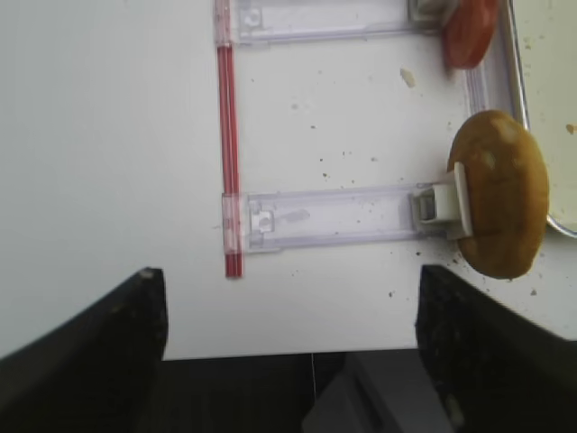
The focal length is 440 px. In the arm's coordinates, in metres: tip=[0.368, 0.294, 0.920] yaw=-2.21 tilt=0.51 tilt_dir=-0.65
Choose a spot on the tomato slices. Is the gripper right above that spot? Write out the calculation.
Tomato slices: pixel (468, 32)
Where the gripper would land: (287, 274)
Offset right in the image: about 0.105 m
Offset up in the image: about 0.138 m
Image right, in the arm's axes = (cos(yaw), sin(yaw)) = (cos(-2.21), sin(-2.21)) = (-0.597, -0.803)
Image up, in the arm's axes = (-sin(yaw), cos(yaw)) = (0.803, -0.597)
Move = offset right * image right + offset up * image up = 0.105 * (-0.597, -0.803) + 0.138 * (0.803, -0.597) = (0.048, -0.167) m
Goal = tip + move = (0.368, 0.294) + (0.048, -0.167) = (0.416, 0.127) m
Distance to move = sqrt(0.048^2 + (-0.167)^2) = 0.174 m
Lined up (within 0.02 m)? 0.174 >= 0.02, so no
